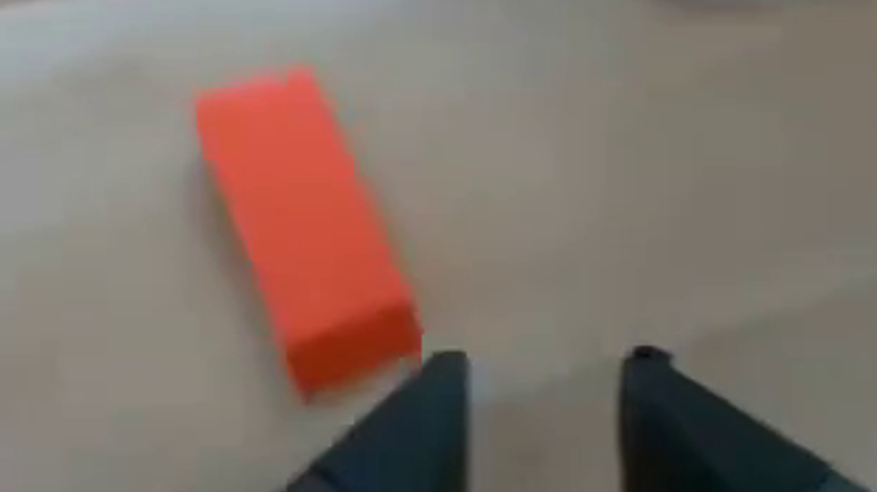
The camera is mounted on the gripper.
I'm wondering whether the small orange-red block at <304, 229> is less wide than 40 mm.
Yep.
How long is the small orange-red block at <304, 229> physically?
51 mm.
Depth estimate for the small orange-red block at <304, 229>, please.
135 mm.
